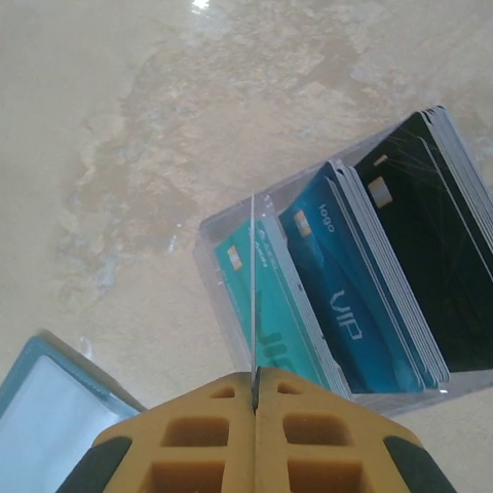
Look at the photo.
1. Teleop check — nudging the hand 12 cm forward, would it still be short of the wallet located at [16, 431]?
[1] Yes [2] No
2
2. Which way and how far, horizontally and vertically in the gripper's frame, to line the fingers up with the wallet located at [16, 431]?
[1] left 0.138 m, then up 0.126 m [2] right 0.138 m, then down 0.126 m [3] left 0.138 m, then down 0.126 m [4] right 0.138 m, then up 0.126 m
3
